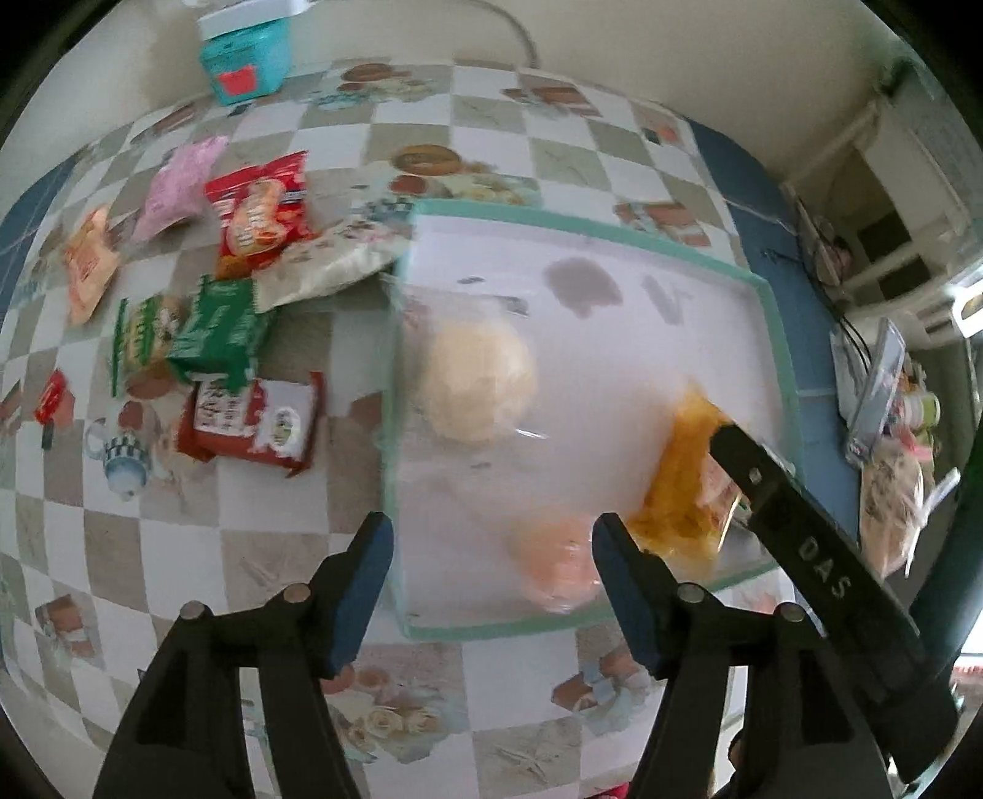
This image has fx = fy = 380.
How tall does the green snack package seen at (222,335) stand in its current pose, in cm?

Roughly 4.9 centimeters

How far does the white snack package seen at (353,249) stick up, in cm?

Roughly 4.0 centimeters

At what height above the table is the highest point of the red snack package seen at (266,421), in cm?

Roughly 2.5 centimeters

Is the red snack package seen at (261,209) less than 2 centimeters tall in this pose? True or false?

False

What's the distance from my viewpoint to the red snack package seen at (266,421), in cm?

Roughly 15.3 centimeters

